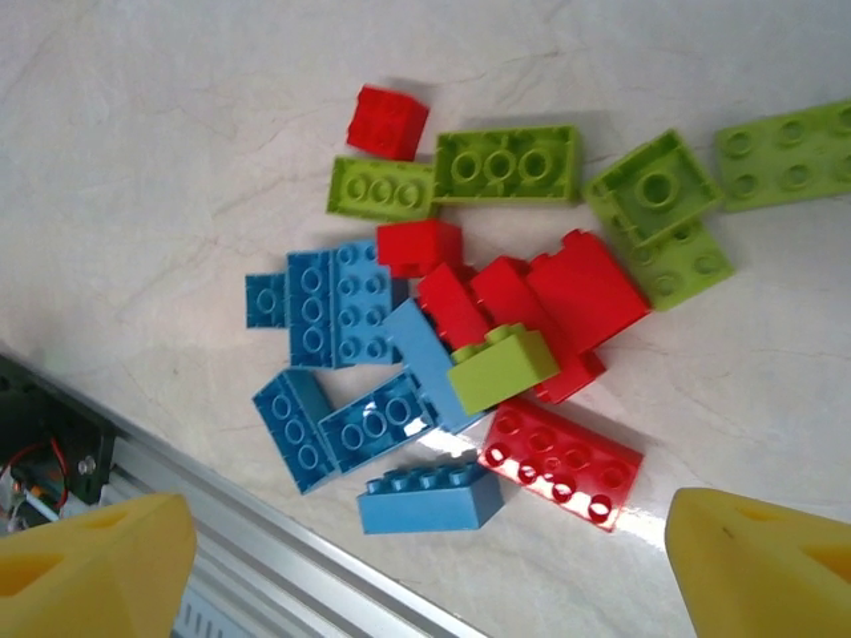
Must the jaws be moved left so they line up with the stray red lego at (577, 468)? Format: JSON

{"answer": false}

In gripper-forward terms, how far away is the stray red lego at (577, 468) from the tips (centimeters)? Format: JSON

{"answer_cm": 9.9}

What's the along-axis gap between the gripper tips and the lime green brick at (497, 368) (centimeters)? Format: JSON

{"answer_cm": 9.4}

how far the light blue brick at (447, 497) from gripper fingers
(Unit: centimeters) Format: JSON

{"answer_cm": 15.0}

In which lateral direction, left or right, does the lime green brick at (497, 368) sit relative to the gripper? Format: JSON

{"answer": "right"}

